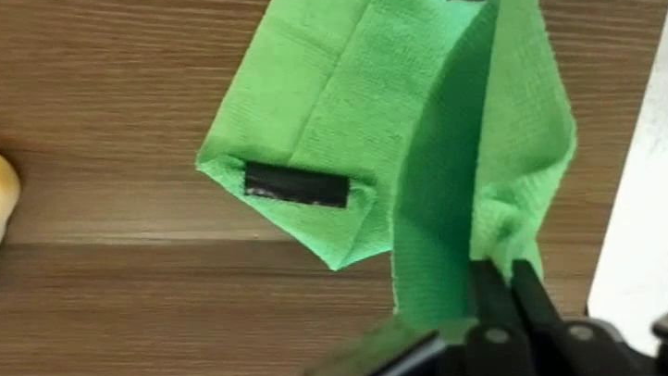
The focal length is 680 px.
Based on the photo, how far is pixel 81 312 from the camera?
386mm

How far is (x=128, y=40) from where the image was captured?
30.9 cm

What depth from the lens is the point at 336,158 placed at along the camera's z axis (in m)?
0.33

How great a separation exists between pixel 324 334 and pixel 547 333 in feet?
0.88

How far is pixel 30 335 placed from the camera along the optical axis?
1.299 feet

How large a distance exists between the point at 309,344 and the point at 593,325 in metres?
0.27

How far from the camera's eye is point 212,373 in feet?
1.33

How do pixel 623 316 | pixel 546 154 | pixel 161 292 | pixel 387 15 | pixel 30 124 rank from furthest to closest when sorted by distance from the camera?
pixel 623 316 > pixel 161 292 > pixel 30 124 > pixel 387 15 > pixel 546 154

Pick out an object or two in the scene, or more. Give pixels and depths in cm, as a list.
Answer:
- cloth [337,99]: 31.4 cm

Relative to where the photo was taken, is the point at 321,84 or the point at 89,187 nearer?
the point at 321,84

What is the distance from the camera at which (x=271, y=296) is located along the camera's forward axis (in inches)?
14.76

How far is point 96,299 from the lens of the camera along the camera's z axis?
38.1 centimetres

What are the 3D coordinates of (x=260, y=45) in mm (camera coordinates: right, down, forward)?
(-31, -61, 305)

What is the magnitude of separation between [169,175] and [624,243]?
40.59 inches

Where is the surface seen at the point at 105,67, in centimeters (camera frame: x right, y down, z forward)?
(-10.0, -5.3, 31.5)

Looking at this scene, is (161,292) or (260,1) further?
(161,292)

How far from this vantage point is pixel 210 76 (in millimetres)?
315
